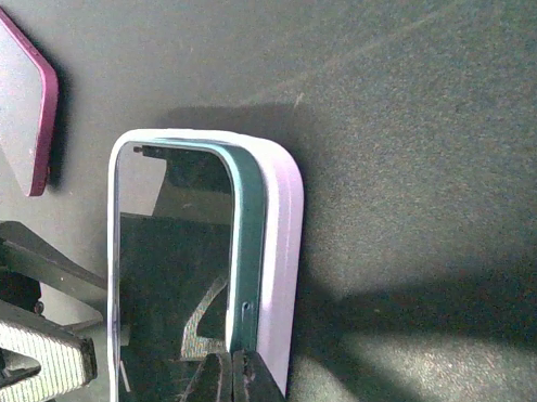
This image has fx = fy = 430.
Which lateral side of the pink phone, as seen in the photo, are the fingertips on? right
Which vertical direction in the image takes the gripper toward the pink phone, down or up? up
